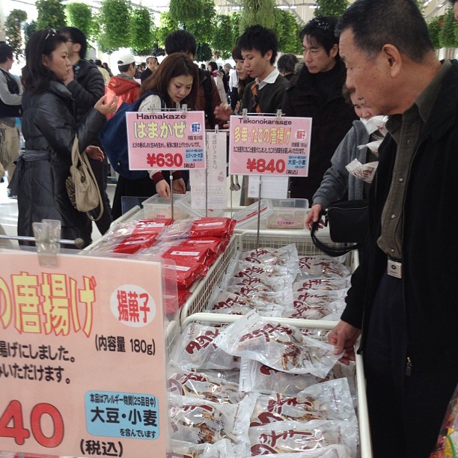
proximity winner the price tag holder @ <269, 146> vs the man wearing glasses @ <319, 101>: the price tag holder
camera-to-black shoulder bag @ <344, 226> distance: 2.55 metres
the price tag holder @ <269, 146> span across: 0.31 metres
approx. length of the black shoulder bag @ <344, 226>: 0.23 metres
